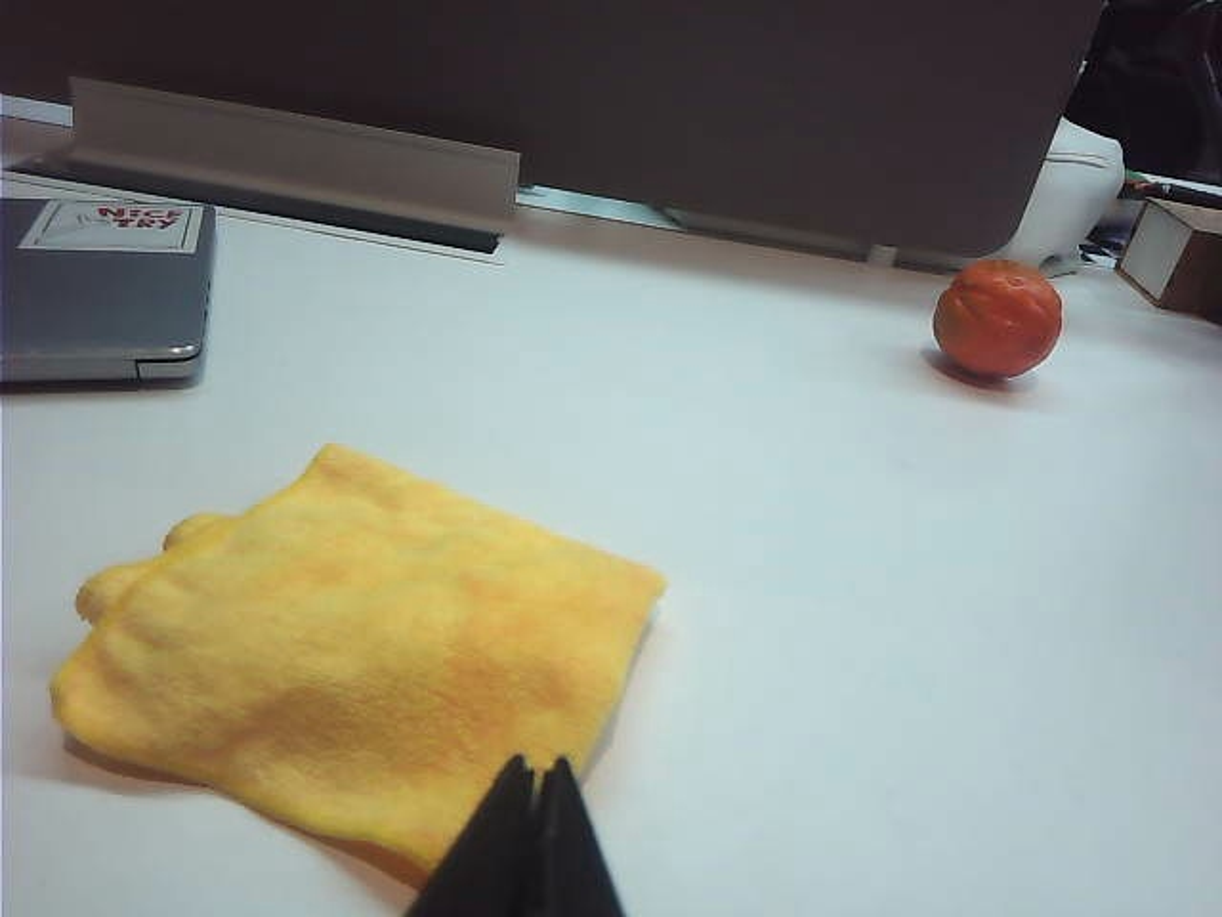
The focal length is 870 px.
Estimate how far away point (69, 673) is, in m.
0.251
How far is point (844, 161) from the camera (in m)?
0.711
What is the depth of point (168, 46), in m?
0.714
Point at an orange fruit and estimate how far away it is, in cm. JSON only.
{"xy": [999, 316], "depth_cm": 54.1}
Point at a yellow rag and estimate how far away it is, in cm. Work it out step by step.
Location: (361, 639)
Edges: (123, 565), (594, 750)
Span in pixels = √((594 − 123)² + (750 − 565)²) = 506 px
Physical span ≈ 16.3 cm
Depth = focal length × physical span / span in pixels = 870 × 16.3 / 506 = 28.0 cm
